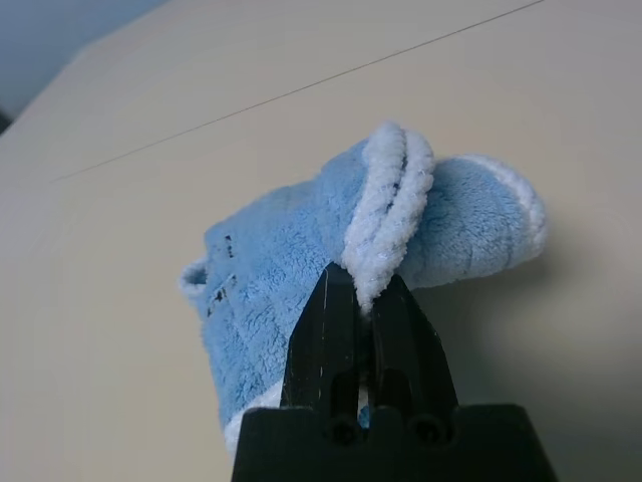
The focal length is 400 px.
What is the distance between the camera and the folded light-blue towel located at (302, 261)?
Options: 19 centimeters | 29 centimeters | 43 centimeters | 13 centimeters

13 centimeters

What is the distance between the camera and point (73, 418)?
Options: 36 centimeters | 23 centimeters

23 centimeters

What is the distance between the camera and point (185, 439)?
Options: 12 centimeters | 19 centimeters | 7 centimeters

19 centimeters

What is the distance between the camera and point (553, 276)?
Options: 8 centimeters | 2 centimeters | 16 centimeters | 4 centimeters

16 centimeters

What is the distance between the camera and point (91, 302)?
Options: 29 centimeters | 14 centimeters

29 centimeters

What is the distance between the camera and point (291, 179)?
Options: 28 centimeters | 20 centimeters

28 centimeters

